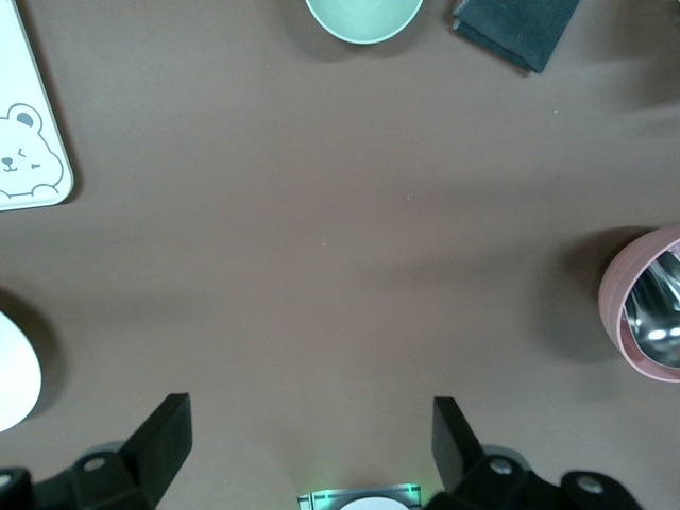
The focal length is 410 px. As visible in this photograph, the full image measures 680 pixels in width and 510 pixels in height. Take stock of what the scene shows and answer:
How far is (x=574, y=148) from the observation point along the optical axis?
0.49 metres

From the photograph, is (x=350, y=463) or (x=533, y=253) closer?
(x=533, y=253)

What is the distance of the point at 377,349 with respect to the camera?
0.57 meters

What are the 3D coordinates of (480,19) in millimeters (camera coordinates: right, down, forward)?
(144, -248, 426)

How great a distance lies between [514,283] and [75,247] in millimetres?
564

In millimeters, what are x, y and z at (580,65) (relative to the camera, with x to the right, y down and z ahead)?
(271, -218, 463)

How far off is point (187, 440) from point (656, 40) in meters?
0.60

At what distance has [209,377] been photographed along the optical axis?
0.57 metres

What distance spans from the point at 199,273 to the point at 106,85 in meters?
0.24

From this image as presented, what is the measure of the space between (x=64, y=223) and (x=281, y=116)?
295 millimetres

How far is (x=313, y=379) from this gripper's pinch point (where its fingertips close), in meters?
0.44

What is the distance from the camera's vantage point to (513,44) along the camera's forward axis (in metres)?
0.44

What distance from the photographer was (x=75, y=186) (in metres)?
0.48

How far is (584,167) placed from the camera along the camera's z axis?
501 mm

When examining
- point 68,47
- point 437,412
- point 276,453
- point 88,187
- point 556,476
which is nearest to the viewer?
point 437,412

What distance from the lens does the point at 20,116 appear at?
45.1 cm

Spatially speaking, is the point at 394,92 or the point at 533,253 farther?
the point at 533,253

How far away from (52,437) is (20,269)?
26.3cm

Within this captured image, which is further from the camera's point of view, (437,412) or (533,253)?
(533,253)

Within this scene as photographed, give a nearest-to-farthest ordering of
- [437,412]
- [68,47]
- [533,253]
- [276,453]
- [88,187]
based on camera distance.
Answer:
[437,412]
[68,47]
[88,187]
[533,253]
[276,453]

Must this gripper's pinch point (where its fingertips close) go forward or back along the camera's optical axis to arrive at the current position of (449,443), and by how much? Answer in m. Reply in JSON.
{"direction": "back", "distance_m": 0.040}

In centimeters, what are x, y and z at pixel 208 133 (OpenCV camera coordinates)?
(-15.3, -14.1, 46.9)

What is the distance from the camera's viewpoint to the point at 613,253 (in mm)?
540

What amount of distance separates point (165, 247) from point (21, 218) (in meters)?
0.17

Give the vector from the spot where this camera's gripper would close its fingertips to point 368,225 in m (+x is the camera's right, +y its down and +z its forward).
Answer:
(0.043, -0.098, 0.350)

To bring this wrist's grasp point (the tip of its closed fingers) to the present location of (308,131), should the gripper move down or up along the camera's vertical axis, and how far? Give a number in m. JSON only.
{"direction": "up", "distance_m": 0.204}

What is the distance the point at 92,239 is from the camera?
1.653 feet
